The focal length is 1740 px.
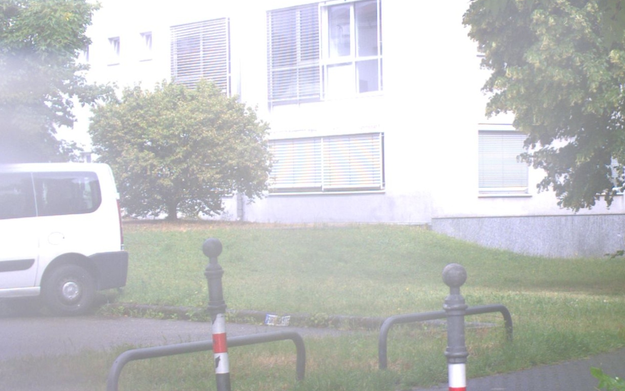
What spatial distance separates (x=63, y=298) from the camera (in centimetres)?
2194

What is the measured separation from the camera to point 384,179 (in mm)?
38958

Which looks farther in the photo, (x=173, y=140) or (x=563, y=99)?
(x=173, y=140)

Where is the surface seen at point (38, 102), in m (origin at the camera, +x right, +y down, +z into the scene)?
(-4.50, -1.53, 28.88)

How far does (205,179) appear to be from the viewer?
3747 centimetres

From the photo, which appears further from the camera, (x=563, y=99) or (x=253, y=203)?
(x=253, y=203)

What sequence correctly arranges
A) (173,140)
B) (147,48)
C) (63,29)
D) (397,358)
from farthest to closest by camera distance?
(147,48) > (173,140) > (63,29) > (397,358)

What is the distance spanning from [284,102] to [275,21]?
1.98 m

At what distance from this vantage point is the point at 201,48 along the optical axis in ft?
148

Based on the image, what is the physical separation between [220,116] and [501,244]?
671cm

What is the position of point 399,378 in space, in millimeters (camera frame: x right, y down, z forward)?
(607, 1263, 12097)

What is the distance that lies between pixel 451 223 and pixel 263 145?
14.3ft

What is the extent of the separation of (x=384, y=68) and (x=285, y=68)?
8.45ft

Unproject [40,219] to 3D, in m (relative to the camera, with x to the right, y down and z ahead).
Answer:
(-3.37, 0.30, 21.80)

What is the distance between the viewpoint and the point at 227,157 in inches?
1463

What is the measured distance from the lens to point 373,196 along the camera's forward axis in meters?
39.3

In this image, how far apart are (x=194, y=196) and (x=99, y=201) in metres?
16.1

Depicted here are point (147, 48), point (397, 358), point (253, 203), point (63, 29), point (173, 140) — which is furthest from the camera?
point (147, 48)

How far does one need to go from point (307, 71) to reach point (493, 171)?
5.88 m

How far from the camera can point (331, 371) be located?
41.3 feet

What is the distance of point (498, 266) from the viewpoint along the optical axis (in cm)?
3107

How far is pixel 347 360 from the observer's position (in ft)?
42.7

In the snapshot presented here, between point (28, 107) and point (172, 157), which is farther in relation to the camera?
point (172, 157)
